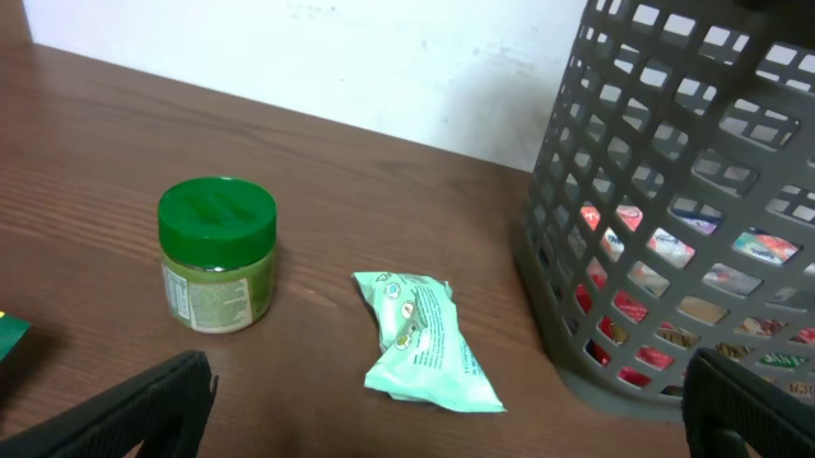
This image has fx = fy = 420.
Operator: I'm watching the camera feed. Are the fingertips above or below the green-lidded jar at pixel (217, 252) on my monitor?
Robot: Below
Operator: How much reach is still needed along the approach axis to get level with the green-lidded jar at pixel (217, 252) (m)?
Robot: 0.13 m
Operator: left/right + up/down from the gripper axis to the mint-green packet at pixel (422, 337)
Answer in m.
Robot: Right 0.01 m, then down 0.09 m
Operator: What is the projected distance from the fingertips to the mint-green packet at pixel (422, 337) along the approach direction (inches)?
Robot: 5 in
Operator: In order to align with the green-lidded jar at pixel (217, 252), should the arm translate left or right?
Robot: Left
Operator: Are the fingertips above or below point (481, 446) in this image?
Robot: Above
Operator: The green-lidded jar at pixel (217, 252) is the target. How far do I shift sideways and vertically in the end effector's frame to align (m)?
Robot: Left 0.11 m, then down 0.04 m
